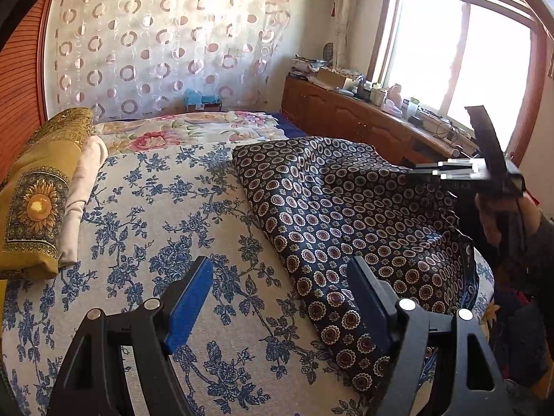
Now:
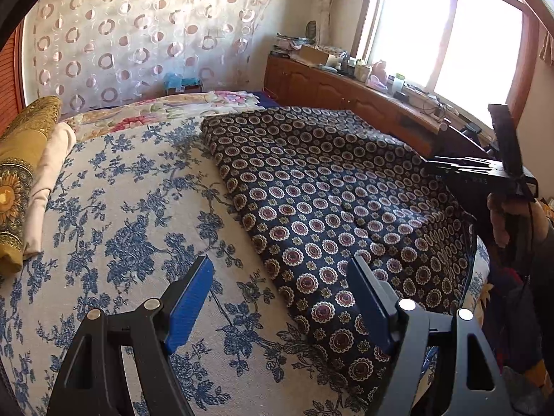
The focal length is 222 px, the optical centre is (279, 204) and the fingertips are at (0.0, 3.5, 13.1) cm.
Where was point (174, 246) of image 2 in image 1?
[218, 266]
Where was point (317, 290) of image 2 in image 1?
[343, 304]
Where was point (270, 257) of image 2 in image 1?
[303, 275]
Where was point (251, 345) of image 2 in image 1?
[289, 353]
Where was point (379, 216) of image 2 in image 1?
[387, 242]
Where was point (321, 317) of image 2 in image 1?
[349, 325]
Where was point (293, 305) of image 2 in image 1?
[325, 317]
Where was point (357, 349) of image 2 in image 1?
[378, 355]
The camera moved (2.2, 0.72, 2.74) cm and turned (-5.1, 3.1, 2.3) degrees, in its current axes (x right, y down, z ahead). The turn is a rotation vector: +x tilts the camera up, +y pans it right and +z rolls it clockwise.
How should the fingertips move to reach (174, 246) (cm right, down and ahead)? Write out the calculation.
Match in image 1: (218, 266)
Lens distortion: too large to triangulate
Estimated depth ≈ 16.4 cm
Right of the camera ≈ -8.5 cm
Down from the camera ≈ 3.4 cm
Offset = (right, down, depth) - fingertips = (-8.5, 3.4, 16.4) - (0.0, 3.5, 13.1) = (-8.5, -0.1, 3.3) cm
Would the fingertips close on that exact spot? no
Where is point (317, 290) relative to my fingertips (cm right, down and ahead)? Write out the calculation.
Match in image 1: (343, 304)
Lens distortion: too large to triangulate
Estimated depth ≈ 14.2 cm
Right of the camera ≈ 2.6 cm
Down from the camera ≈ 5.9 cm
Offset = (right, down, depth) - fingertips = (2.6, 5.9, 14.2) - (0.0, 3.5, 13.1) = (2.6, 2.4, 1.1) cm
Would the fingertips close on that exact spot? no
